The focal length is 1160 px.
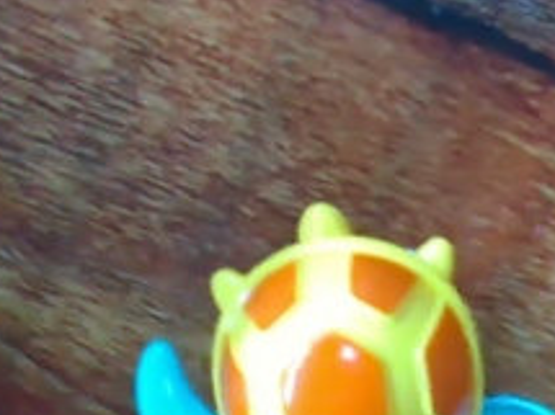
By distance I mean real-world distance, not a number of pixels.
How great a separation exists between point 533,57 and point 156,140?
0.106 metres

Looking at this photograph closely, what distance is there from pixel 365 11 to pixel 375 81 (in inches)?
0.75

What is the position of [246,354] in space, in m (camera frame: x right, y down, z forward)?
(-0.007, 0.034, 0.275)

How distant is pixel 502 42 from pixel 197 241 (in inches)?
3.92

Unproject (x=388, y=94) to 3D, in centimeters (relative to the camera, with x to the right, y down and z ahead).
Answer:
(3.0, -3.1, 31.9)

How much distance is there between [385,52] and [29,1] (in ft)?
0.326

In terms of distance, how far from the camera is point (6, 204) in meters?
0.338

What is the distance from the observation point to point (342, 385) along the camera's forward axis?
264 mm

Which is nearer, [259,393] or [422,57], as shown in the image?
[259,393]

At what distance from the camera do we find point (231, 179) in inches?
12.86

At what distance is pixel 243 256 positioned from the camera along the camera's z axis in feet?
1.067

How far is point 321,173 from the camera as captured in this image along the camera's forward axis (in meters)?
0.322

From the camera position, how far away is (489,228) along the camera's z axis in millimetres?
313

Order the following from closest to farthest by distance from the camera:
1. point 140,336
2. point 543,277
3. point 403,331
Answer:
1. point 403,331
2. point 543,277
3. point 140,336

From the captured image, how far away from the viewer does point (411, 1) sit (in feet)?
1.048

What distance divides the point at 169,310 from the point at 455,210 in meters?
0.084

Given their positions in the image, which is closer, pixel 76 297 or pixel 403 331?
pixel 403 331

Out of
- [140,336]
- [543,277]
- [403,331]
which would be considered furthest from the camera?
[140,336]

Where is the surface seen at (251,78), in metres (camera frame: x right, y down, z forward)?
(-0.007, -0.035, 0.327)

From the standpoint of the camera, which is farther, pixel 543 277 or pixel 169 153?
pixel 169 153

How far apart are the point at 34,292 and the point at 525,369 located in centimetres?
13.7

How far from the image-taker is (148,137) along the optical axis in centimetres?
33.1

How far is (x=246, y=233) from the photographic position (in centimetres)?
32.5
